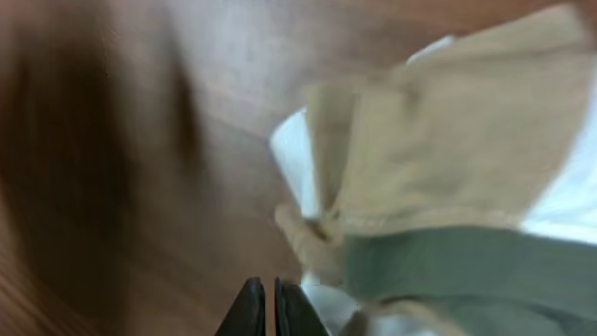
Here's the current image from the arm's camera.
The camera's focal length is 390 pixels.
[request] Looking at this photo, what's the depth of pixel (238,219)?
[reply] 6.4 inches
[request] Looking at this photo, what's the depth of pixel (375,287)?
[reply] 4.5 inches
[request] Looking at this photo, what's the depth of pixel (75,95)?
[reply] 7.6 inches
[request] Looking at this photo, what's the depth of pixel (112,243)?
[reply] 7.3 inches
[request] Looking at this photo, what's the depth of pixel (307,13)?
[reply] 6.1 inches
[request] Looking at this photo, what's the depth of pixel (210,61)?
[reply] 6.6 inches
[request] how far away is pixel (258,92) from the camera in this shot
[reply] 6.3 inches
[request] Could you work out the distance between pixel (112,243) and pixel (307,13)?
[reply] 5.5 inches
